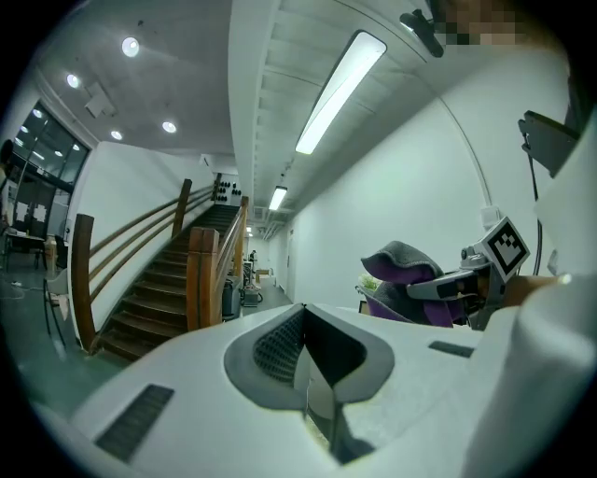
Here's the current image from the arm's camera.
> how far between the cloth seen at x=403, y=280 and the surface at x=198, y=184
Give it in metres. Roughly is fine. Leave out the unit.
4.3
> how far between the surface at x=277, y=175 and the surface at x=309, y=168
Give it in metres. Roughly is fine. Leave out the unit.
0.6
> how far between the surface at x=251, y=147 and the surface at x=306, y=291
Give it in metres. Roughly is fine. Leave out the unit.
2.4
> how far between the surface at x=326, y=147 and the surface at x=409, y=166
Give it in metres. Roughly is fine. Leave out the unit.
1.2
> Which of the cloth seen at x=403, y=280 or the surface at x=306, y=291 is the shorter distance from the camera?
cloth seen at x=403, y=280
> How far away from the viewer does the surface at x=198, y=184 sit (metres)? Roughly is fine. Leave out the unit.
3.1
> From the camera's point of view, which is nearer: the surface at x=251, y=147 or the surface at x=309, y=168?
surface at x=251, y=147
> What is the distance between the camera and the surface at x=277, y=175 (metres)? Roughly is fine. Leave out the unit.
2.5
